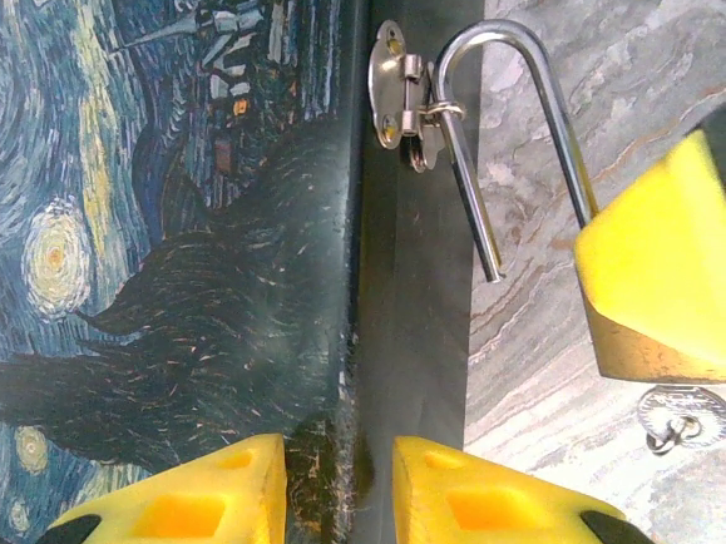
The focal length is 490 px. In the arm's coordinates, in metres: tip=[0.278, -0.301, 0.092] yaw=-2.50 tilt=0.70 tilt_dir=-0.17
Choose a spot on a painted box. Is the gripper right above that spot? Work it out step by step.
Painted box: at (113, 230)
Going straight down, the gripper lands at: (337, 465)
Offset right in the picture ~ -0.060 m
Offset up in the picture ~ 0.048 m
Picture right, in the arm's axes = (cos(yaw), sin(yaw)) = (cos(-2.50), sin(-2.50)) = (-0.801, -0.598)
Picture up, in the arm's axes = (-sin(yaw), cos(yaw)) = (0.598, -0.801)
Move = offset right * picture right + offset up * picture up = -0.060 * (-0.801, -0.598) + 0.048 * (0.598, -0.801) = (0.077, -0.003) m
Goal = tip + move = (0.278, -0.301) + (0.077, -0.003) = (0.355, -0.304) m
Distance to move = sqrt(0.077**2 + (-0.003)**2) = 0.077 m
Lined up (within 0.02 m)? 0.077 >= 0.02, so no
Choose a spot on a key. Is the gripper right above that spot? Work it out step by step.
Key: at (680, 418)
Going straight down, the gripper lands at: (337, 465)
Offset right in the picture ~ 0.059 m
Offset up in the picture ~ -0.001 m
Picture right, in the arm's axes = (cos(yaw), sin(yaw)) = (cos(-2.50), sin(-2.50)) = (-0.801, -0.598)
Picture up, in the arm's axes = (-sin(yaw), cos(yaw)) = (0.598, -0.801)
Move = offset right * picture right + offset up * picture up = 0.059 * (-0.801, -0.598) + (-0.001) * (0.598, -0.801) = (-0.048, -0.034) m
Goal = tip + move = (0.278, -0.301) + (-0.048, -0.034) = (0.230, -0.335) m
Distance to move = sqrt((-0.048)**2 + (-0.034)**2) = 0.059 m
Lined up (within 0.02 m)? 0.059 >= 0.02, so no
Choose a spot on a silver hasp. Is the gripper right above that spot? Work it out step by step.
Silver hasp: at (399, 93)
Going straight down, the gripper lands at: (337, 465)
Offset right in the picture ~ 0.012 m
Offset up in the picture ~ 0.070 m
Picture right, in the arm's axes = (cos(yaw), sin(yaw)) = (cos(-2.50), sin(-2.50)) = (-0.801, -0.598)
Picture up, in the arm's axes = (-sin(yaw), cos(yaw)) = (0.598, -0.801)
Move = offset right * picture right + offset up * picture up = 0.012 * (-0.801, -0.598) + 0.070 * (0.598, -0.801) = (0.032, -0.063) m
Goal = tip + move = (0.278, -0.301) + (0.032, -0.063) = (0.310, -0.364) m
Distance to move = sqrt(0.032**2 + (-0.063)**2) = 0.071 m
Lined up (within 0.02 m)? 0.071 >= 0.02, so no
